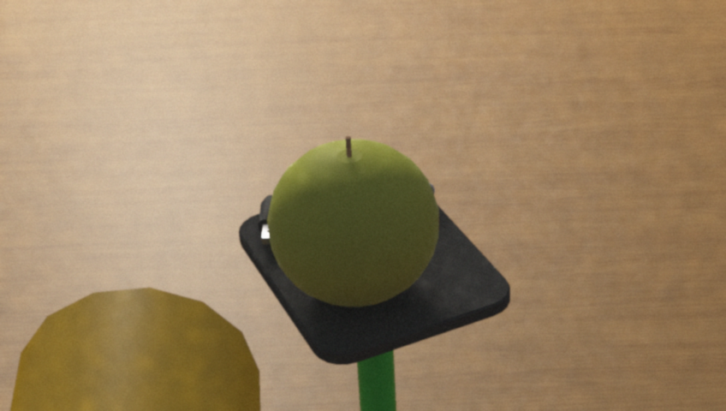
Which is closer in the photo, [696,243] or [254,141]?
[696,243]

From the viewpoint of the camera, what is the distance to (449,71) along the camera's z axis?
4.217 ft

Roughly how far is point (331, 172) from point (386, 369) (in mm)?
146

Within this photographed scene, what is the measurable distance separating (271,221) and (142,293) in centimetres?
26.8

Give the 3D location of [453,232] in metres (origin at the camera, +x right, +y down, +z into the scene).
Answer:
(0.047, 0.014, 0.740)

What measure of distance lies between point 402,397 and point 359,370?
0.176 metres

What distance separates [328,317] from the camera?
688 mm

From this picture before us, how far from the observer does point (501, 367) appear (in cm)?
95.3

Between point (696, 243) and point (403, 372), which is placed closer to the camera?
point (403, 372)

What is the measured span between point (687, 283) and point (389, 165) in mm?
423

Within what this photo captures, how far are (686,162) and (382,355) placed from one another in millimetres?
479

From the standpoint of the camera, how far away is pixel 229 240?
3.570ft

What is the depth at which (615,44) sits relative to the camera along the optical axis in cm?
131.1

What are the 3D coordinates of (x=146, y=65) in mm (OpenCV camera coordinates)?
(-199, -129, 1322)

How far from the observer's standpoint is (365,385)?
765 millimetres

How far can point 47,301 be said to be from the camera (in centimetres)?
103.6

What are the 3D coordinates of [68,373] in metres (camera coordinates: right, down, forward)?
(-0.078, 0.045, 0.382)

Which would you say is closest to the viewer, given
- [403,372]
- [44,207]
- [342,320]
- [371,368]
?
[342,320]

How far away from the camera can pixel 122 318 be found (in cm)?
39.6

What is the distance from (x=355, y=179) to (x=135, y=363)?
28.3cm

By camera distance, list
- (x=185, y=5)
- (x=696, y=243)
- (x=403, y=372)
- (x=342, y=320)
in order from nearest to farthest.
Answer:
(x=342, y=320) < (x=403, y=372) < (x=696, y=243) < (x=185, y=5)

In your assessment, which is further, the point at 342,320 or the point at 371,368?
the point at 371,368

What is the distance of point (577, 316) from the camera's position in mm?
994
